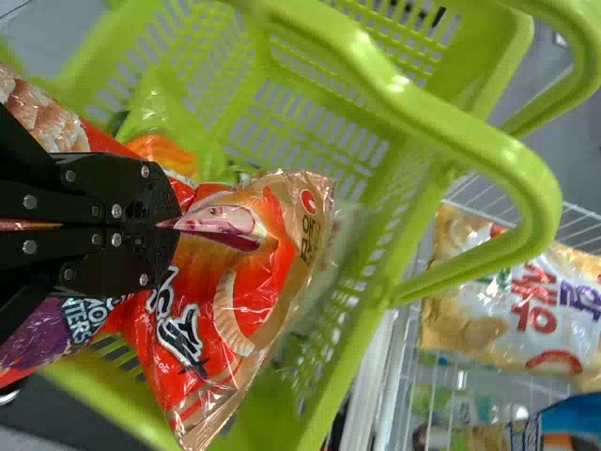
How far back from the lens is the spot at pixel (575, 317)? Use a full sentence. The spot at pixel (575, 317) has a depth from the camera of 39.1 centimeters.
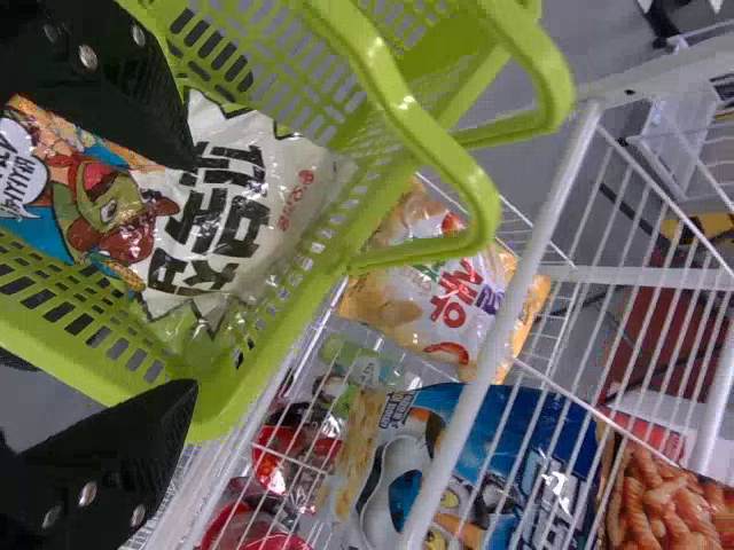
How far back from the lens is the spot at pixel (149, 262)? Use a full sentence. The spot at pixel (149, 262) has a depth from the camera of 25.0 centimeters.
